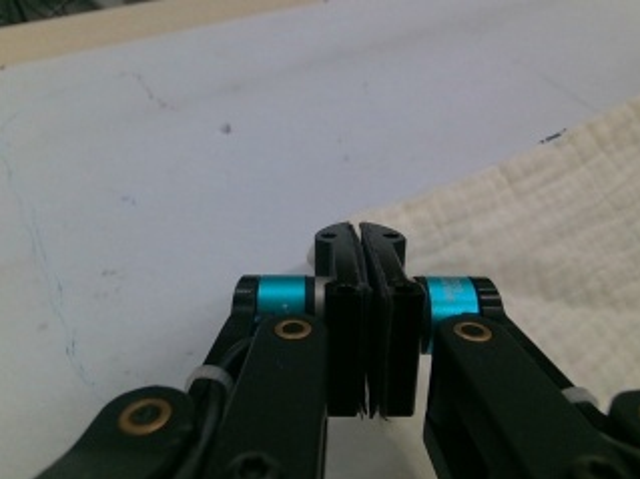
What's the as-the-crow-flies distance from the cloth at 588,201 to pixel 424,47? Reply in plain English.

The distance from the cloth at 588,201 to pixel 424,47 is 140 mm.

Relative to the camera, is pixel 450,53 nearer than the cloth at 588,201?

No.

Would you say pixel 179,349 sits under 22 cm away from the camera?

Yes.

